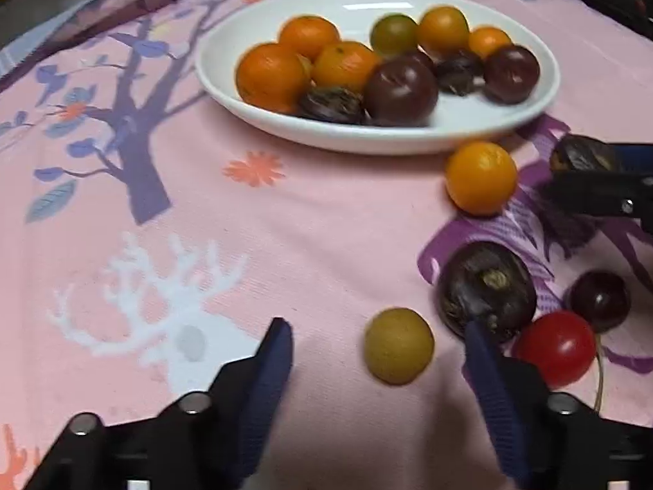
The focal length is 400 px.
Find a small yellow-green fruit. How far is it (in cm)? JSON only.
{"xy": [398, 345], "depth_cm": 13.1}
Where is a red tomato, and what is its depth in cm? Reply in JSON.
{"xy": [555, 347], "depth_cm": 12.8}
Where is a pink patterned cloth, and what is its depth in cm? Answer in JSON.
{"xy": [255, 257], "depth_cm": 17.2}
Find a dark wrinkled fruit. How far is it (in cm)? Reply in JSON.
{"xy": [488, 290], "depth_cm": 14.7}
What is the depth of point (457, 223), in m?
0.189
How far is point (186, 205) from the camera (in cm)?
18.8
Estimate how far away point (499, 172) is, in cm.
17.1
